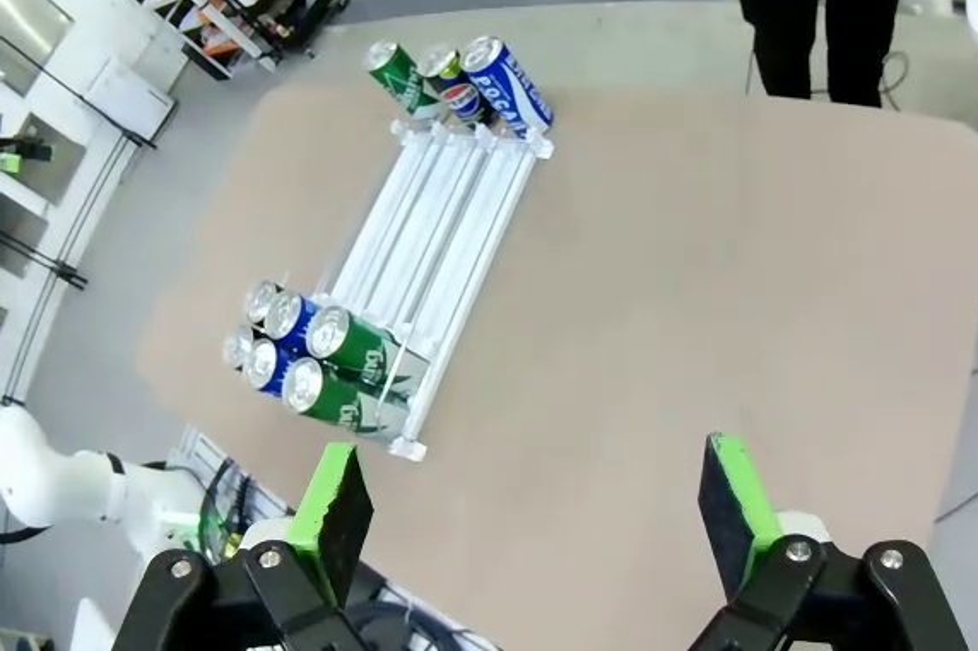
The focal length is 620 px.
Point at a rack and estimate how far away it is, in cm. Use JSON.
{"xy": [412, 270], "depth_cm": 71.2}
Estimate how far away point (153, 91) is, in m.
3.418
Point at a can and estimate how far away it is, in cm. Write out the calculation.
Location: (491, 69)
Endpoints: (488, 102), (525, 74)
Size in the image = sqrt((525 - 488)**2 + (102 - 74)**2) = 46 px
Real size ~ 5.1 cm
Distance from the camera = focal length * real size / size in the image = 620 * 5.1 / 46 = 68.7 cm
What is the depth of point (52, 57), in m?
3.093
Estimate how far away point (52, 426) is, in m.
2.785
